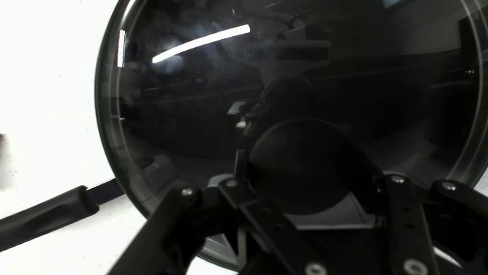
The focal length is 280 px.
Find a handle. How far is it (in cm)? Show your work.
Position in the image: (71, 206)
Opposite edges: (39, 204), (50, 232)
Size in the image = √((50 - 39)² + (232 - 204)²) = 30 px
True size ≈ 2.4 cm
Distance from the camera = focal length × true size / size in the image = 280 × 2.4 / 30 = 22.4 cm
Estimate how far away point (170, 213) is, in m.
0.102
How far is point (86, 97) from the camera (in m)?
0.262
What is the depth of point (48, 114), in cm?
27.0
